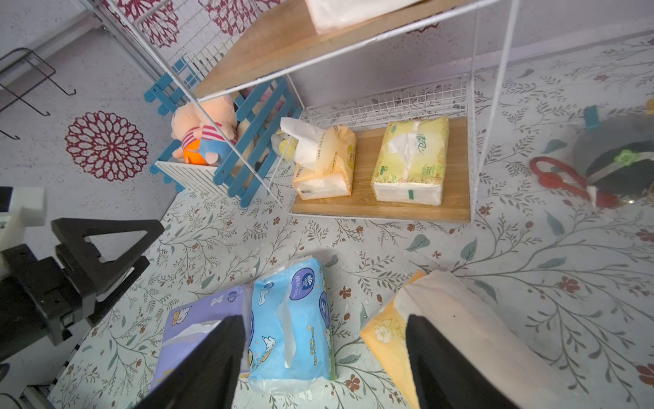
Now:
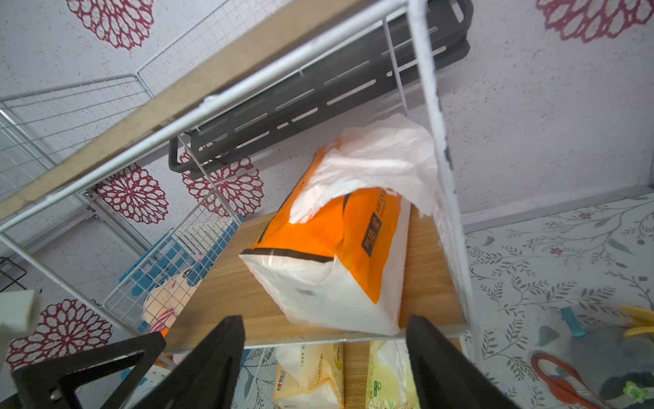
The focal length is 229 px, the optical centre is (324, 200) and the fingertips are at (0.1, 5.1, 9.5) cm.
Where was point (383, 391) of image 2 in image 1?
[388, 171]
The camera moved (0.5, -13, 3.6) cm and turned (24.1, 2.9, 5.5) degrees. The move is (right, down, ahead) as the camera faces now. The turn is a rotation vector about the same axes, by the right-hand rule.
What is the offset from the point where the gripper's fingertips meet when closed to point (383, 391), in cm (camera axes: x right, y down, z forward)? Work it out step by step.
Match in image 1: (388, 171)
Lens distortion: small, but non-square pixels can throw off triangulation
Estimated depth ≈ 28.5 cm
Right of the camera ≈ 7.4 cm
Down from the camera ≈ 22.2 cm
From the fingertips = (right, down, depth) - fingertips = (7.4, 22.2, 28.5) - (0.1, 5.1, 9.5) = (7.3, 17.1, 19.0) cm
Between the fingers? no
